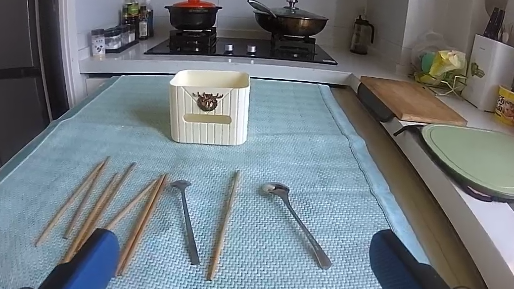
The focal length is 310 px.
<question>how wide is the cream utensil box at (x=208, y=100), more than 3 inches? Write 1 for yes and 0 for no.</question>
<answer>1</answer>
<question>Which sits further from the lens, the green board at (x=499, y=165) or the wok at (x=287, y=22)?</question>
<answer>the wok</answer>
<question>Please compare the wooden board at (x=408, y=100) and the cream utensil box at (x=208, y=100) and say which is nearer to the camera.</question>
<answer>the cream utensil box</answer>
